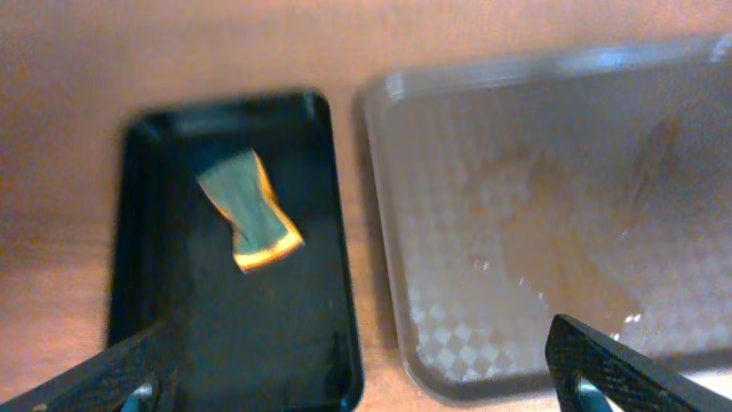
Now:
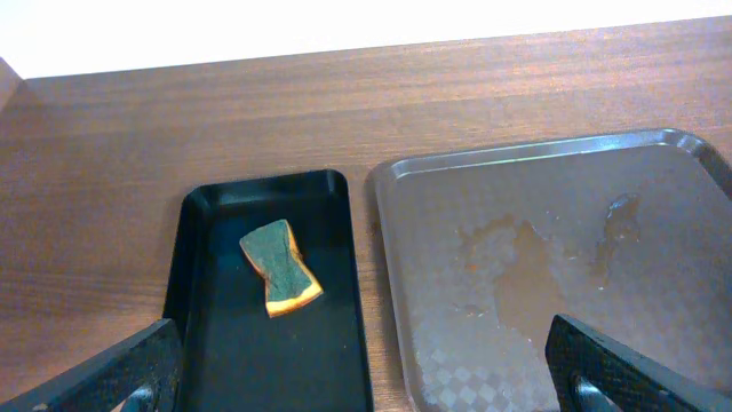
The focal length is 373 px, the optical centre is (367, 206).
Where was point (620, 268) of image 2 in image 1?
[649, 211]
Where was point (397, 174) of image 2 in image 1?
[391, 93]
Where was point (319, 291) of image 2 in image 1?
[298, 241]
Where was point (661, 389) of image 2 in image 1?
on the gripper
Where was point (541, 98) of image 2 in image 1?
out of view
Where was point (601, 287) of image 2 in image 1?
[624, 234]
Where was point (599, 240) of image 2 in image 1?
[628, 178]
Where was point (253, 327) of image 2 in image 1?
[223, 283]
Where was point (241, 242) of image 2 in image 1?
[202, 181]
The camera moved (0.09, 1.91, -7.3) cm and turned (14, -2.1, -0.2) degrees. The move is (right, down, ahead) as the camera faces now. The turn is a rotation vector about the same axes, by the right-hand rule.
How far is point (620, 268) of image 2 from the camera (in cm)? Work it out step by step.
In image 1: (649, 211)
Lens distortion: small
With the camera's turn undone = (649, 211) rotated by (-14, 2.1, 0.2) degrees = (681, 307)
Disparity in x = 681 - 620 = 61 px
Pixels from centre = 681 - 367 = 314 px
Depth = (focal length * move right - pixels from centre * move ahead) / disparity = (373 * 0.09 - 314 * (-7.3)) / 61 = (33.57 - (-2292.2)) / 61 = 2325.77 / 61 = 38.1 cm
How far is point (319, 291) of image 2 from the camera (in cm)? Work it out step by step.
In image 1: (298, 241)
Lens distortion: small
With the camera's turn undone = (298, 241) rotated by (-14, 2.1, 0.2) degrees = (308, 336)
Disparity in y = 336 - 291 = 45 px
Pixels from centre = 336 - 206 = 130 px
Depth = (focal length * move down - pixels from centre * move ahead) / disparity = (373 * 1.91 - 130 * (-7.3)) / 45 = (712.43 - (-949)) / 45 = 1661.43 / 45 = 36.9 cm
